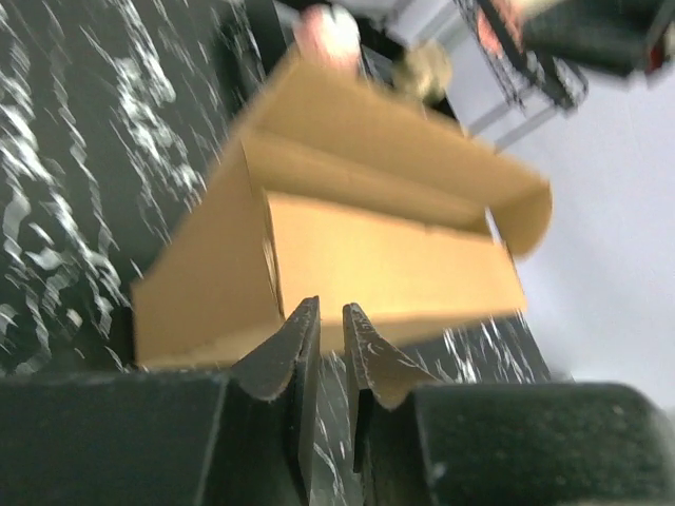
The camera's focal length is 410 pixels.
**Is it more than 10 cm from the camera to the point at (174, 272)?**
Yes

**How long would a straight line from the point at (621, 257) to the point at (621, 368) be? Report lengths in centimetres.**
19.6 cm

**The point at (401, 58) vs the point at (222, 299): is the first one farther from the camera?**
Yes

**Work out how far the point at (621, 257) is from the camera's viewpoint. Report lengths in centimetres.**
69.4 cm

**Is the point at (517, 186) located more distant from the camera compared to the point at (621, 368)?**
No

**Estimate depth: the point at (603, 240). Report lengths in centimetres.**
70.9 cm

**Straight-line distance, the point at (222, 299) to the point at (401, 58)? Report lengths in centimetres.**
68.2 cm

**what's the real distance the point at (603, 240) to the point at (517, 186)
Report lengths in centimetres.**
49.3 cm

